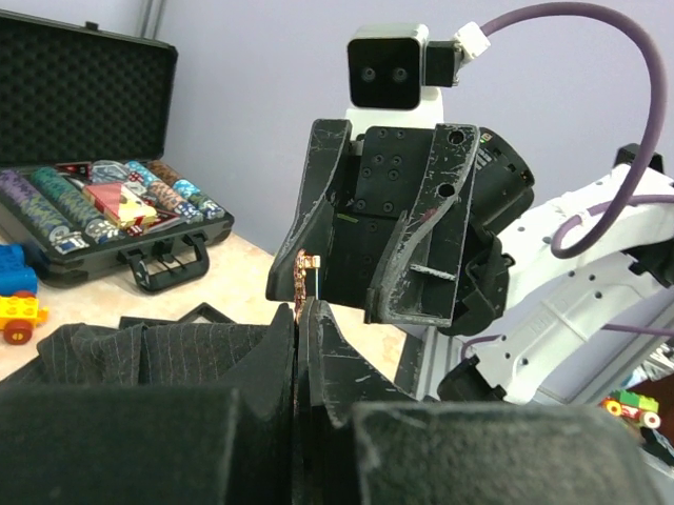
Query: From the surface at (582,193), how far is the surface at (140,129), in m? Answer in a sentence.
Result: The distance of the surface at (582,193) from the surface at (140,129) is about 0.700m.
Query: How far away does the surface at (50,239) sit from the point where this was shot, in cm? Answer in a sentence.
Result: Along the camera's viewing axis, the surface at (50,239) is 54.7cm out.
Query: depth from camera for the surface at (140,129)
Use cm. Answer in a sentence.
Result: The camera is separated from the surface at (140,129) by 78.8cm.
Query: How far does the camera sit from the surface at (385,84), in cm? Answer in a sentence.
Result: Seen from the camera, the surface at (385,84) lies at a depth of 26.1cm.
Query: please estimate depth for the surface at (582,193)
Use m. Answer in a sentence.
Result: From the lens, the surface at (582,193) is about 0.411m away.
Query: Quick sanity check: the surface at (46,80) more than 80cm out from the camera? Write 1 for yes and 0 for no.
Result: 0
